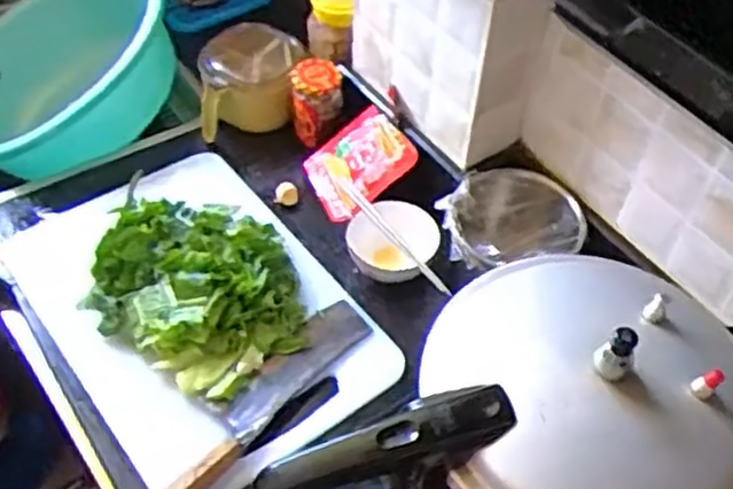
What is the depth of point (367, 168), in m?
1.00
